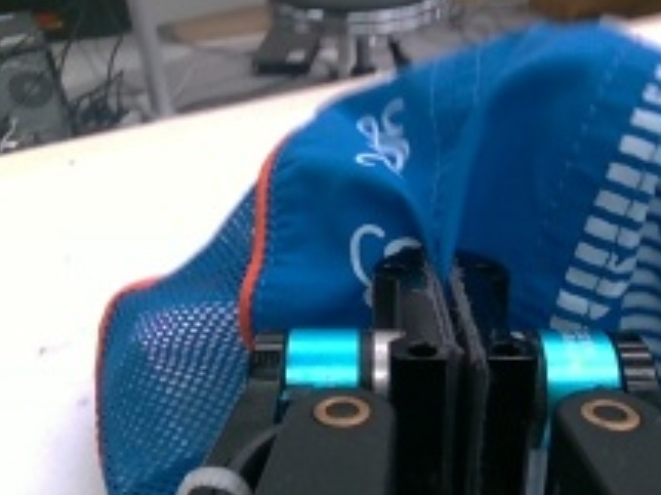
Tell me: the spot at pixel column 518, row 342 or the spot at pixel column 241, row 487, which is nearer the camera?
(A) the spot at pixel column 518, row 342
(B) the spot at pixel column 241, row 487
B
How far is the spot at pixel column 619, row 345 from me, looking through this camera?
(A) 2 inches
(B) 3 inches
B
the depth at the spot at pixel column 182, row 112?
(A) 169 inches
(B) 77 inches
B
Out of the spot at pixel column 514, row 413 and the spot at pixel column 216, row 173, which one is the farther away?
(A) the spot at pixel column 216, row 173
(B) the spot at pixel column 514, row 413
A
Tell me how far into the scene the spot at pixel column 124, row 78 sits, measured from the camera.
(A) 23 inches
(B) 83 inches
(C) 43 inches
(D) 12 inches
B
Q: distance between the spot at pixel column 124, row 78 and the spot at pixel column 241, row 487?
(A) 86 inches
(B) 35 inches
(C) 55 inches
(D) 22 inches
A
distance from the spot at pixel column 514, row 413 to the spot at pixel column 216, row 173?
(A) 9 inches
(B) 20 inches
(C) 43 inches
A
